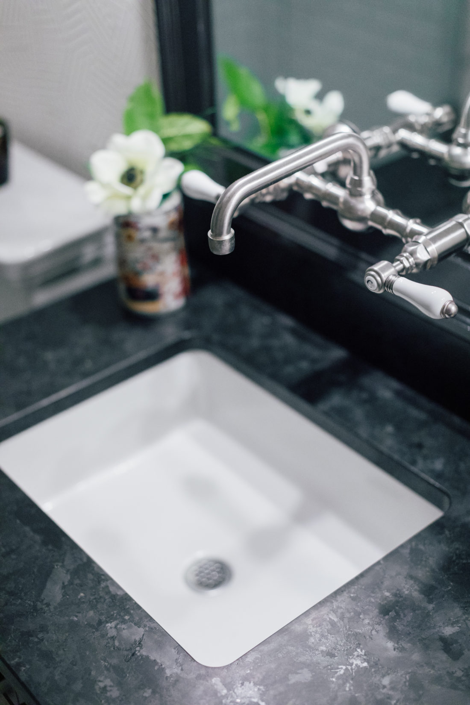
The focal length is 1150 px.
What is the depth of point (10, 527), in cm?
96.8
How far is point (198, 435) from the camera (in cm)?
116.3
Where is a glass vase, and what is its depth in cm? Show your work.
Position in the image: (152, 259)
Endpoints: (151, 314), (173, 192)
Size in pixels = √((173 - 151)² + (314 - 192)²) = 124 px
Real size ≈ 12.4 cm
Depth = focal length · real size / size in pixels = 1150 · 12.4 / 124 = 115.0 cm
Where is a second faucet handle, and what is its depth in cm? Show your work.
Position in the image: (411, 291)
Endpoints: (365, 270), (456, 312)
Size in pixels = √((456 - 365)² + (312 - 270)²) = 100 px
Real size ≈ 7.6 cm
Depth = focal length · real size / size in pixels = 1150 · 7.6 / 100 = 87.4 cm
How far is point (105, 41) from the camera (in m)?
1.18
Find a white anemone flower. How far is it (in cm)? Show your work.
Position in the image: (132, 173)
Endpoints: (87, 195), (170, 157)
Size in pixels = √((170 - 87)² + (195 - 157)²) = 91 px
Real size ≈ 8.6 cm
Depth = focal length · real size / size in pixels = 1150 · 8.6 / 91 = 108.7 cm
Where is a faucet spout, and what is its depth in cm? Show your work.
Position in the image: (283, 172)
Endpoints: (210, 221), (363, 139)
Size in pixels = √((363 - 210)² + (221 - 139)²) = 174 px
Real size ≈ 13.1 cm
Depth = focal length · real size / size in pixels = 1150 · 13.1 / 174 = 86.6 cm
